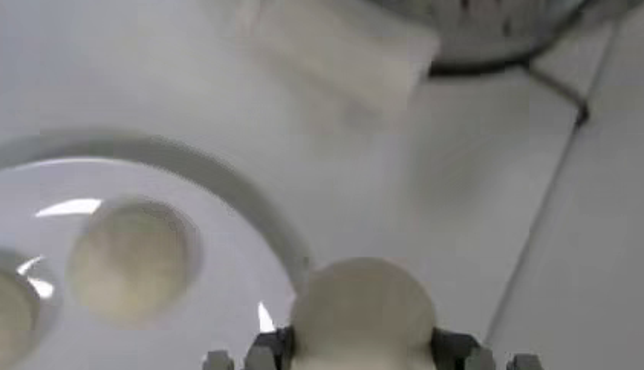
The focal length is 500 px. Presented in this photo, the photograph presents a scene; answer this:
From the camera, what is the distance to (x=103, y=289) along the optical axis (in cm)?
38.9

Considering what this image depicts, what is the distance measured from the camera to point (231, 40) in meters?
0.43

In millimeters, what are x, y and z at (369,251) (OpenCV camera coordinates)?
(44, 61, 456)

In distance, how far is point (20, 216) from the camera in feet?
1.21

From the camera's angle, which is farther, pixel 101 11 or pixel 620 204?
pixel 620 204

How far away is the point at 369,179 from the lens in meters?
0.46

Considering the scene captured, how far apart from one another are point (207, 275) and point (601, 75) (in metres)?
0.46

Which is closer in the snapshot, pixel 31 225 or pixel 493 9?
pixel 493 9

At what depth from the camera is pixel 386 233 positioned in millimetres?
461

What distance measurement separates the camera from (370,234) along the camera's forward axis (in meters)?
0.46

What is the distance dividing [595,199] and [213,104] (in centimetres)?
40.6

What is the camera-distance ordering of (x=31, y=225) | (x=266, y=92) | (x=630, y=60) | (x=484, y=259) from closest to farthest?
(x=31, y=225)
(x=266, y=92)
(x=484, y=259)
(x=630, y=60)

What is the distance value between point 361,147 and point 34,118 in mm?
262

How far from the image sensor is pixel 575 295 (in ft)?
1.69

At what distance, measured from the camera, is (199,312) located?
1.336 ft

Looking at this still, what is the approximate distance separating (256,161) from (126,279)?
0.14 m

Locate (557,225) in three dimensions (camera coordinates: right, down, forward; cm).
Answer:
(24.7, 4.3, 51.3)
